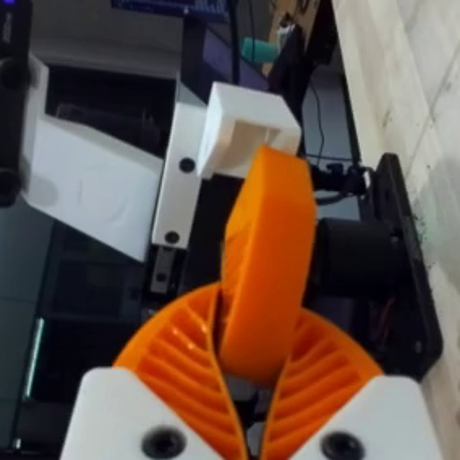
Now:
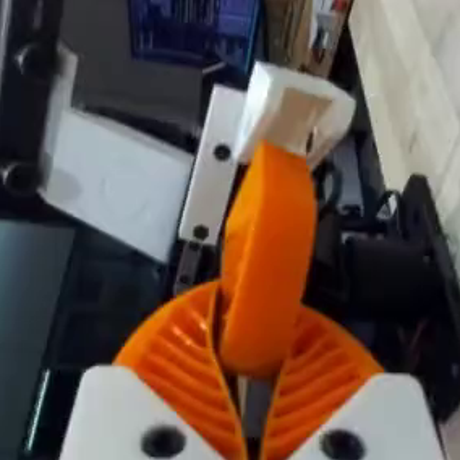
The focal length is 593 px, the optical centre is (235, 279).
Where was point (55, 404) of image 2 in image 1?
[51, 351]
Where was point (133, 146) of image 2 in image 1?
[113, 154]
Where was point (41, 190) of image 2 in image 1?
[23, 193]
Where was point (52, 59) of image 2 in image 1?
[25, 72]
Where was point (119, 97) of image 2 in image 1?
[100, 41]
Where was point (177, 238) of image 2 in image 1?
[150, 242]
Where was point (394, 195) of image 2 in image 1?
[368, 171]
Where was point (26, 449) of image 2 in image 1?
[25, 396]
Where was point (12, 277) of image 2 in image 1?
[0, 229]
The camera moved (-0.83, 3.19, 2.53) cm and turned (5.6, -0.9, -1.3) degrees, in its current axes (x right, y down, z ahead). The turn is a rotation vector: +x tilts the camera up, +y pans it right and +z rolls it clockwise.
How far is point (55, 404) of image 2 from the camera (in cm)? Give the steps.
Same point in image 1: (51, 351)
Lens distortion: small
Without the rotation = (51, 351) rotated by (-5.6, 0.9, 1.3) degrees = (56, 406)
Parallax in y = 406 - 404 = 2 px, too small to triangulate
Depth by eye: about 367.1 cm
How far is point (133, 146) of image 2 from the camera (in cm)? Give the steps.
Same point in image 1: (113, 154)
Lens distortion: small
Without the rotation = (113, 154) rotated by (-5.6, 0.9, 1.3) degrees = (127, 211)
Parallax in y = 211 - 146 = 65 px
Pixels from centre = 211 - 279 = -68 px
Depth = (focal length * move down - pixels from centre * move ahead) / parallax = (593 * 3.19 - (-68) * 2.53) / 65 = (1891.67 - (-172.04)) / 65 = 2063.71 / 65 = 31.7 cm
